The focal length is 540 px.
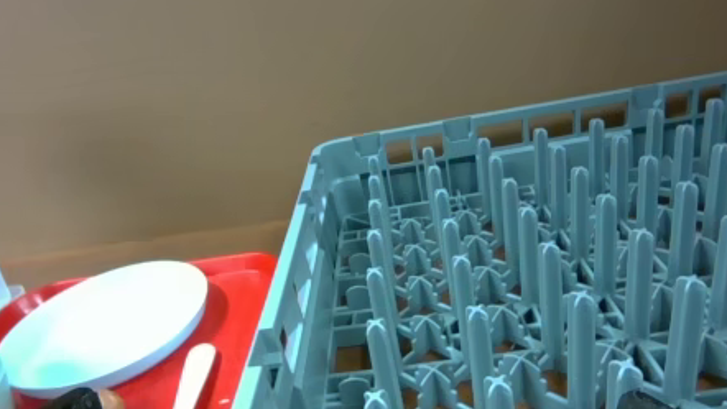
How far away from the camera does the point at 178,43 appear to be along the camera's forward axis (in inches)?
22.74

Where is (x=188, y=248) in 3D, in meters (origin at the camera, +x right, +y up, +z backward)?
(-0.208, -0.053, -0.631)

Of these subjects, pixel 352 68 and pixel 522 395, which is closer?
pixel 522 395

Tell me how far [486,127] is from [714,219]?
0.221 meters

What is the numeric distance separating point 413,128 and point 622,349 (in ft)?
0.971

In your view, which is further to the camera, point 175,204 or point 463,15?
point 175,204

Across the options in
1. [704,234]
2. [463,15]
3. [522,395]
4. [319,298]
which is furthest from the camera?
[463,15]

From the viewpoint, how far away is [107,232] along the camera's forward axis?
2.223 feet

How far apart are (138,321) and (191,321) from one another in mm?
73

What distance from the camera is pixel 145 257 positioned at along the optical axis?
628mm

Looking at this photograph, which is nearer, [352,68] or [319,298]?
[319,298]

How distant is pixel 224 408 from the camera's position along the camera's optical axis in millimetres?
364

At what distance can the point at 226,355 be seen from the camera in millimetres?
416

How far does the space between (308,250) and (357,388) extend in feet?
0.341

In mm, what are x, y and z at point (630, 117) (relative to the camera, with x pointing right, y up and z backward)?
(268, 87, -539)

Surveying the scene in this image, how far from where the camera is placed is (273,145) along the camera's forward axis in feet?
2.021

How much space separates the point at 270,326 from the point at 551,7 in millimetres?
442

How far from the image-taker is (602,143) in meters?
0.516

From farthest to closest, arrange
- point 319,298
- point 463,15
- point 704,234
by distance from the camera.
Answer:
point 463,15, point 704,234, point 319,298

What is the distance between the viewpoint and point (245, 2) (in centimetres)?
55.6

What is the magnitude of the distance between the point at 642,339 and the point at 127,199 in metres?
0.576

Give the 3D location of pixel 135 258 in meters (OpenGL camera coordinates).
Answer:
(-0.270, -0.065, -0.628)

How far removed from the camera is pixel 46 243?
69.0 cm
